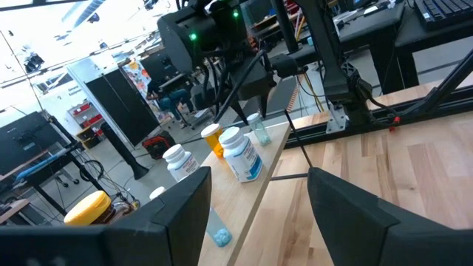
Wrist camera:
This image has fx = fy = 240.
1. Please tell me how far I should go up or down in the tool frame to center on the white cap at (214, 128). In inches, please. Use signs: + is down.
4.1
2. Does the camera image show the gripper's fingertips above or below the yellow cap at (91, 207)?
above
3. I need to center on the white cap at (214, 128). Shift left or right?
left
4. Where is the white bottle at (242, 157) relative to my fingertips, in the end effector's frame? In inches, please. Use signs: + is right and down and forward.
[-0.2, 4.1, 9.4]
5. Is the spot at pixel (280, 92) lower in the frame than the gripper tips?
no
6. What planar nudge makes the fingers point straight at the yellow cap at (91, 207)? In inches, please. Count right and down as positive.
[-6.6, 4.0]
